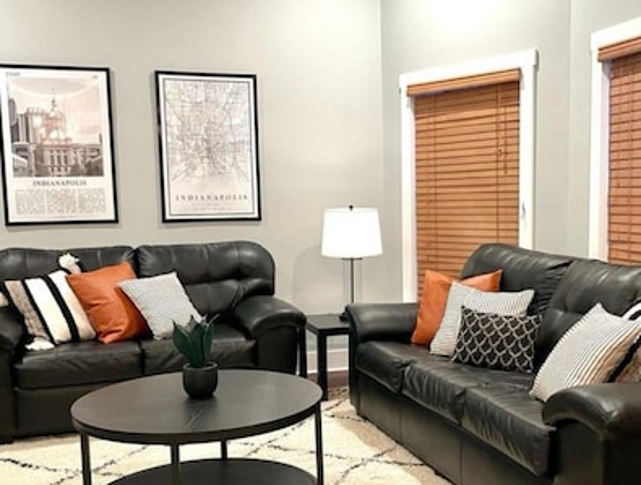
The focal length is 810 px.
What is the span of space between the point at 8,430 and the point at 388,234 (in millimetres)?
2818

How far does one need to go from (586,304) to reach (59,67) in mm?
3456

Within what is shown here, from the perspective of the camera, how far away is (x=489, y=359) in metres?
3.62

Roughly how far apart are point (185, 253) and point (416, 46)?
2.02 metres

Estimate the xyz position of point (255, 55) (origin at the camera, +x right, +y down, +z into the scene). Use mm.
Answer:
(-428, -1233, 5493)

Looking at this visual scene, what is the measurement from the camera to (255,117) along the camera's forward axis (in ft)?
18.0

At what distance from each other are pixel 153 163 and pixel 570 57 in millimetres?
2626

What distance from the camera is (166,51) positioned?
5.30 meters

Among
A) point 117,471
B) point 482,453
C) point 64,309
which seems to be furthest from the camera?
point 64,309

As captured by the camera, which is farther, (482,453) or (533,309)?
(533,309)

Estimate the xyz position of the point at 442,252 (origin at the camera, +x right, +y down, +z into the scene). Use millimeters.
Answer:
(799, 65, 5318)

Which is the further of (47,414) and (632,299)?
(47,414)

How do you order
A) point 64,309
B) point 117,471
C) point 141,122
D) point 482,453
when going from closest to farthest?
1. point 482,453
2. point 117,471
3. point 64,309
4. point 141,122

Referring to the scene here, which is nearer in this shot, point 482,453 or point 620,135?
point 482,453

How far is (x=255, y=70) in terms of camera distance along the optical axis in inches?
216

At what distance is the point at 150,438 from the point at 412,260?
3190 millimetres

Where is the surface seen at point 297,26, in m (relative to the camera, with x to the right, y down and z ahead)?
(-0.15, -1.45, 5.57)

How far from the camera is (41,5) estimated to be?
16.6 ft

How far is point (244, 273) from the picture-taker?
506 cm

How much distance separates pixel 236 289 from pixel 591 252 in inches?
82.4

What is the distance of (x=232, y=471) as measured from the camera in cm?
332

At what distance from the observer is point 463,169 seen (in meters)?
5.11

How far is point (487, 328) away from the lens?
3665 mm
